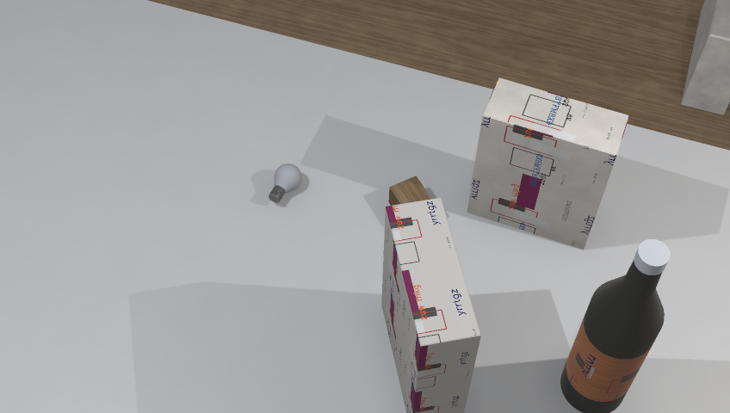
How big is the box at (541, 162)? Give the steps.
Actual size ~ 15.8 cm
Opposite edges: (478, 142), (607, 183)
Size in pixels = sqrt((607 - 478)**2 + (183 - 142)**2) = 135 px
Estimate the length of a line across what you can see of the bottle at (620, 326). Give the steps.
Actual size ~ 7.2 cm
Opposite edges: (587, 309), (652, 342)
Size in pixels = sqrt((652 - 587)**2 + (342 - 309)**2) = 73 px
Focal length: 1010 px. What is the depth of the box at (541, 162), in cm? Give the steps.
Distance from the camera = focal length * actual size / size in pixels = 1010 * 15.8 / 135 = 118.2 cm
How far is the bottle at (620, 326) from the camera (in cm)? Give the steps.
Distance from the camera = focal length * actual size / size in pixels = 1010 * 7.2 / 73 = 99.6 cm
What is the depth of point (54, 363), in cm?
120.7
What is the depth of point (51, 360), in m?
1.209
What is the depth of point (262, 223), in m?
1.321
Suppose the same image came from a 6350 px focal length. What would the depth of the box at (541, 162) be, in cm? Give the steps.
Distance from the camera = focal length * actual size / size in pixels = 6350 * 15.8 / 135 = 743.2 cm
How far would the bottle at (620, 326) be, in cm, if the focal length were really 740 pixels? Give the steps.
Distance from the camera = focal length * actual size / size in pixels = 740 * 7.2 / 73 = 73.0 cm
